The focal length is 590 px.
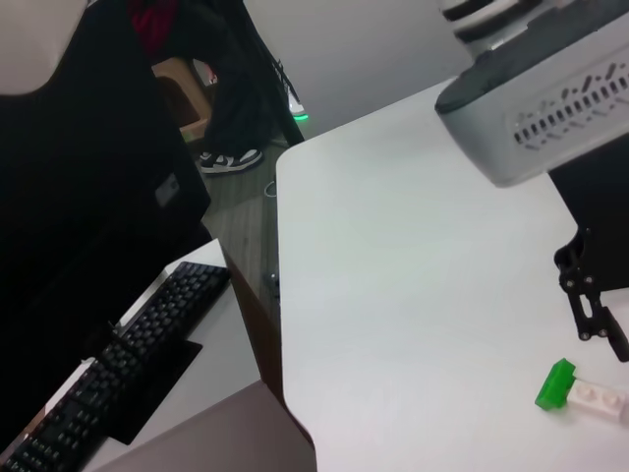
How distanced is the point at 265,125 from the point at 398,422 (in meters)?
2.063

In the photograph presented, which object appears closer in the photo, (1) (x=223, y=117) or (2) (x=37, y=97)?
(2) (x=37, y=97)

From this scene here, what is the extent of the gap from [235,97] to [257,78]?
3.875 feet

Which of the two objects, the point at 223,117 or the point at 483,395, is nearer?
the point at 483,395

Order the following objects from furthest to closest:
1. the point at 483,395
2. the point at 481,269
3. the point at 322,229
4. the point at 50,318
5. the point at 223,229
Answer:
1. the point at 223,229
2. the point at 50,318
3. the point at 322,229
4. the point at 481,269
5. the point at 483,395

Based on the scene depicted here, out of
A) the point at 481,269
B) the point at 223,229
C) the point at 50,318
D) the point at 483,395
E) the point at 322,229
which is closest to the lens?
the point at 483,395

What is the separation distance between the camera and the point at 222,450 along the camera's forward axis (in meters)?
0.840

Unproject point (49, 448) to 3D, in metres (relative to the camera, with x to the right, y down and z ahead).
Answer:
(-0.359, 0.277, 0.797)

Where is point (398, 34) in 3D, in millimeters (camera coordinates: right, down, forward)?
(102, -267, 780)

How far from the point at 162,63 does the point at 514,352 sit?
2102 mm

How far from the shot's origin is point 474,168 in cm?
58.3

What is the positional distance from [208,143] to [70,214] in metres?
1.731

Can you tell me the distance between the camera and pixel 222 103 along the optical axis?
2.310 m

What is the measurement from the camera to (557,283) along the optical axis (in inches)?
17.67

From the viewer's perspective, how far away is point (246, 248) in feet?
6.311

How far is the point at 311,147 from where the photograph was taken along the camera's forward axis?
29.05 inches

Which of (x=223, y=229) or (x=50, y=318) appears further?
(x=223, y=229)

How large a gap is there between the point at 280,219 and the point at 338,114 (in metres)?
0.246

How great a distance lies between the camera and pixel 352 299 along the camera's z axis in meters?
0.522

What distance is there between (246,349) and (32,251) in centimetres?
30.3

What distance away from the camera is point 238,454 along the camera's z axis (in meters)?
0.857

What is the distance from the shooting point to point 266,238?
1918 mm

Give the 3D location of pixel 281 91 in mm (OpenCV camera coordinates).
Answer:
(-76, -292, 1177)
